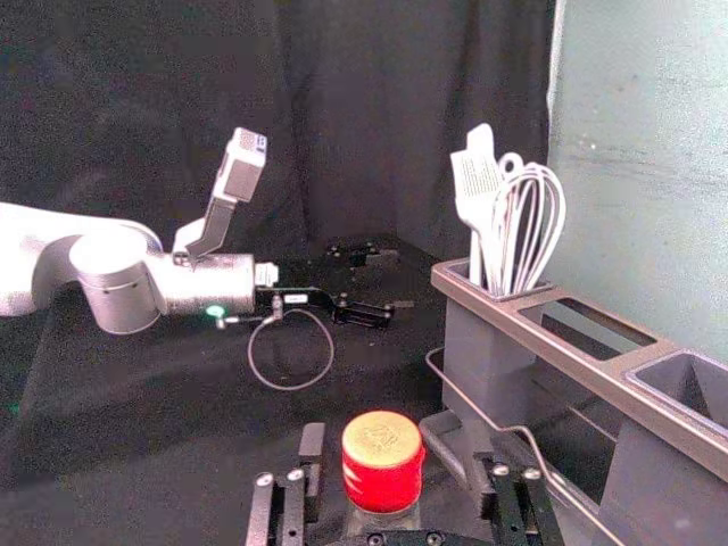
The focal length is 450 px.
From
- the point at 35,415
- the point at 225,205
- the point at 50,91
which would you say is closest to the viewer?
the point at 225,205

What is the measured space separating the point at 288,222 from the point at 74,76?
39.3cm

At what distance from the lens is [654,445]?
0.200m

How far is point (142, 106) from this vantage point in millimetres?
692

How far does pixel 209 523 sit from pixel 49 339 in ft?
1.241

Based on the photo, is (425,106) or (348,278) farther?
(425,106)

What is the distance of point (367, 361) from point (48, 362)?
14.43 inches

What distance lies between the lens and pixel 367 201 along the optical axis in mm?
891

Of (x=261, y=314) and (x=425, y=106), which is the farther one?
(x=425, y=106)

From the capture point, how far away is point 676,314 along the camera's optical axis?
72.9 cm

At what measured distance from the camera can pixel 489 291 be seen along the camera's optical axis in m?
0.312

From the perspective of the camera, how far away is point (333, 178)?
2.774ft

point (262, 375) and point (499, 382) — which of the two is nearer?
point (499, 382)

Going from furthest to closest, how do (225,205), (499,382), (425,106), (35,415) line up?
1. (425,106)
2. (35,415)
3. (225,205)
4. (499,382)

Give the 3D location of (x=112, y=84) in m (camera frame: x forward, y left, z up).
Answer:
(0.669, 0.379, 0.286)

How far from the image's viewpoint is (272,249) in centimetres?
85.3

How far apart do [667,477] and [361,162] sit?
0.735m

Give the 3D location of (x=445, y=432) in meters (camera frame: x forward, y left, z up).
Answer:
(0.392, -0.072, -0.139)

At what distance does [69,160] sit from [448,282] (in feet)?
2.179

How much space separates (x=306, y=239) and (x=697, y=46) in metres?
0.682

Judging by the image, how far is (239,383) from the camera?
464 millimetres

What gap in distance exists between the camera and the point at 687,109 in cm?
65.5

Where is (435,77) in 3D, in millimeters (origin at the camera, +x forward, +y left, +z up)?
(818, -132, 360)
